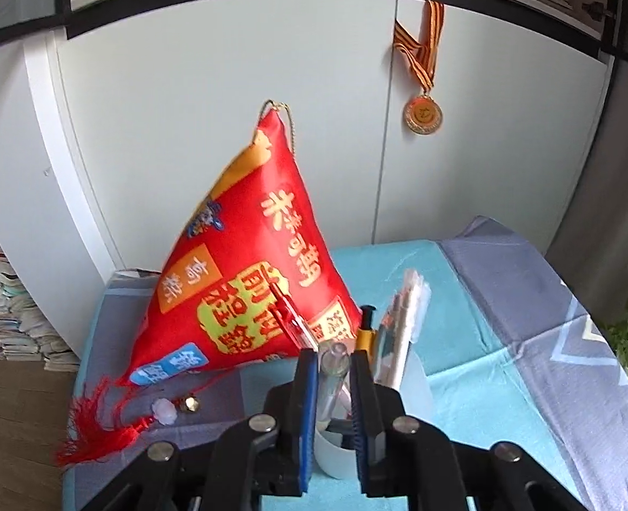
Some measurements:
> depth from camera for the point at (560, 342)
From the lens, the point at (560, 342) is about 27.6 cm away.
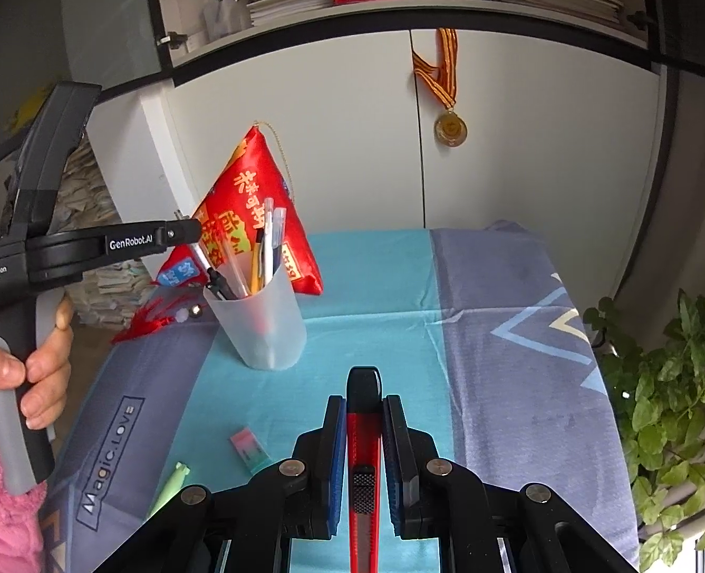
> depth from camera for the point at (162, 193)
From the lens, the point at (162, 193) is about 64.9 cm away.
